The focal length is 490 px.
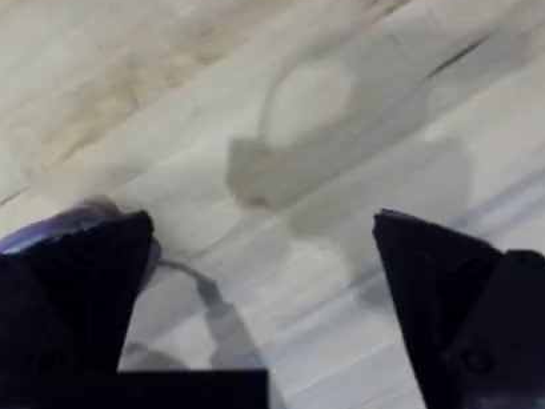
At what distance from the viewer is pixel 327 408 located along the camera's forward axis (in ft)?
1.418

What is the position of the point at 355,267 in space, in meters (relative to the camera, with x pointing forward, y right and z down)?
(0.417, 0.070, 0.053)

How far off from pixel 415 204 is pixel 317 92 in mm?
123

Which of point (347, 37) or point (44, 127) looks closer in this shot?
point (347, 37)

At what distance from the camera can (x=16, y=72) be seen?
423 mm

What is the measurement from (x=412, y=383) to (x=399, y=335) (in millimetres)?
43

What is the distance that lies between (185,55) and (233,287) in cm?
20.4

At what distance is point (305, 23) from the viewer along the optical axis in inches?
15.66

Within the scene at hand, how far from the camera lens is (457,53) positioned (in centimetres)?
39.1

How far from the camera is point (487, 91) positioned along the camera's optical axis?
392 mm

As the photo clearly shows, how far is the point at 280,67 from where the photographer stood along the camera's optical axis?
0.404 meters

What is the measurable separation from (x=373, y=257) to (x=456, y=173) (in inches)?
3.79

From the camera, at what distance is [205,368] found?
0.438m

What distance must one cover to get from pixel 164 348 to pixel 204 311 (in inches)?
2.03

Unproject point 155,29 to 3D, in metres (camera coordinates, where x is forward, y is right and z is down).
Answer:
(0.409, -0.100, -0.149)

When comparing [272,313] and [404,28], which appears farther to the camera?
[272,313]

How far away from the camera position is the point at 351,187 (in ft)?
1.344

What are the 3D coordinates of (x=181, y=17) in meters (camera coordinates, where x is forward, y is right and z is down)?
(0.406, -0.077, -0.158)

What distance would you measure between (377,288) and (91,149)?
27.6 cm

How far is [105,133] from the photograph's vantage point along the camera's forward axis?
423 mm
